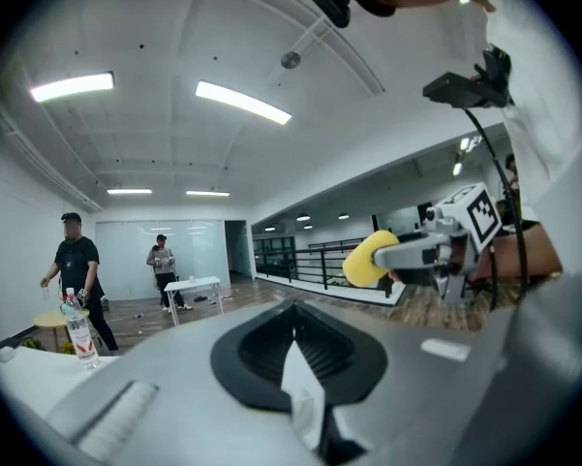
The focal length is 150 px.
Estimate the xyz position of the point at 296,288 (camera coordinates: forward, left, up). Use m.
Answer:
(3.370, -0.141, -1.328)

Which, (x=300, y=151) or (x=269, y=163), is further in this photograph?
(x=269, y=163)

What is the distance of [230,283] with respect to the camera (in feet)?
15.17

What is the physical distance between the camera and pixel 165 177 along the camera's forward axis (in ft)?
11.10

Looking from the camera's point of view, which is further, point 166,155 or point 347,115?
point 166,155

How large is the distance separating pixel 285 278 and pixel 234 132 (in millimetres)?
3971

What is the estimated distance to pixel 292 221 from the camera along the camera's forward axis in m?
5.75

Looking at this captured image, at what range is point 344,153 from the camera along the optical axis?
2.32 metres

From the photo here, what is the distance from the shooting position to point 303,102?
2.04 meters

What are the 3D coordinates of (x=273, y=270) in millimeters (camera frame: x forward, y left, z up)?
(4659, 569, -1240)

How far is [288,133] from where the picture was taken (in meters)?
2.85

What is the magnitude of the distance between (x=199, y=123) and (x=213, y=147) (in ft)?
2.66

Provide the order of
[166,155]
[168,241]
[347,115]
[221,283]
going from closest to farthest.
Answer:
[347,115], [166,155], [168,241], [221,283]

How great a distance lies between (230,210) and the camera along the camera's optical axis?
195.75 inches

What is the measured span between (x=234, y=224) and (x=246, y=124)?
3831mm

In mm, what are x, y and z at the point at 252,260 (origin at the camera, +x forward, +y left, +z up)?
(5183, 1418, -998)

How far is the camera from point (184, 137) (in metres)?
2.33

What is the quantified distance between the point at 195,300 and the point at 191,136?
3753mm

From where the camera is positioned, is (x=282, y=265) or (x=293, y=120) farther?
(x=282, y=265)

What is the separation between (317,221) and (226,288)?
421.0 cm

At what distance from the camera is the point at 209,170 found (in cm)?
375.1

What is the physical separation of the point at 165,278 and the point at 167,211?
2391 mm

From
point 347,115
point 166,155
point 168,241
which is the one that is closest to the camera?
point 347,115
